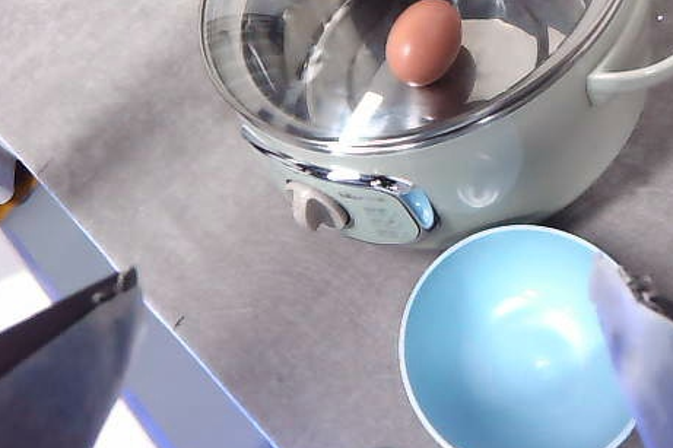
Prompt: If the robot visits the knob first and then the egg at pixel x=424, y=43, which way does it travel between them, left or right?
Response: right

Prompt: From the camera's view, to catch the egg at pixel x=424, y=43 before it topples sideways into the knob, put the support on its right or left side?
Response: left

